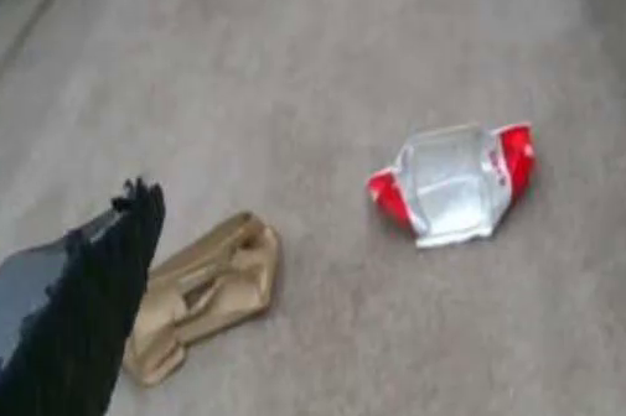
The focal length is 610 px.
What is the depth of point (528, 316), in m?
0.48
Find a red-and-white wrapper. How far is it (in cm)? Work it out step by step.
Position in the image: (449, 187)
Edge pixels: (372, 199), (530, 172)
Size in pixels = sqrt((530 - 372)^2 + (199 - 172)^2) = 160 px
Real size ≈ 14.6 cm
Depth = focal length * real size / size in pixels = 610 * 14.6 / 160 = 55.7 cm
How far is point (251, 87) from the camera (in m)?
0.81
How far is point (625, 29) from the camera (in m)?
0.66
